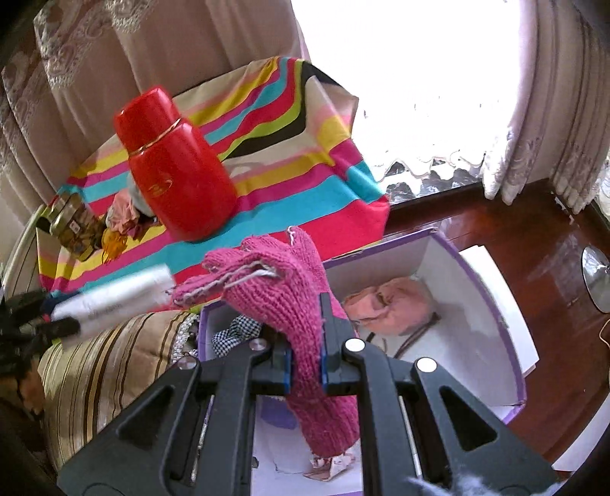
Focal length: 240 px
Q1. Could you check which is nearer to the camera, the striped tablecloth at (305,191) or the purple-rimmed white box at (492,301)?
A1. the purple-rimmed white box

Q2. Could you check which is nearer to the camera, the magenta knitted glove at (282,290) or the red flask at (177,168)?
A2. the magenta knitted glove

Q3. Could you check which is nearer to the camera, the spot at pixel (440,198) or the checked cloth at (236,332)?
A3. the checked cloth at (236,332)

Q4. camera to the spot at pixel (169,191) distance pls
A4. roughly 259 millimeters

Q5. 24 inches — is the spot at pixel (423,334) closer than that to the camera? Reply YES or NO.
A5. YES

